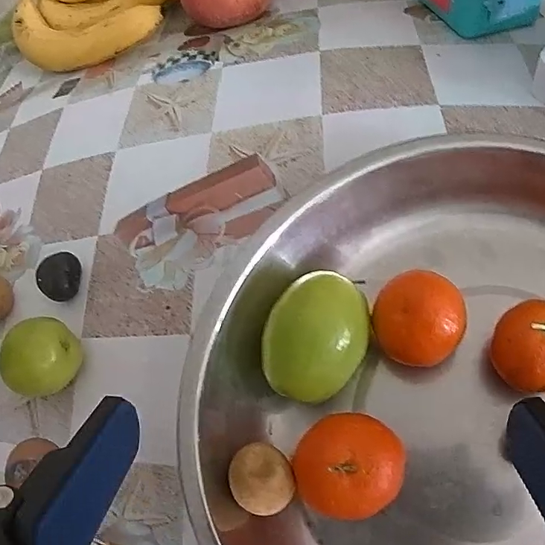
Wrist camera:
Answer with the object that is smaller in real life, the small brown fruit at 260,478 or the green fruit at 315,339. -> the small brown fruit
Which way, up or down in the image, would the green fruit at 315,339 have to slide to end up at the small brown fruit at 260,478? -> down
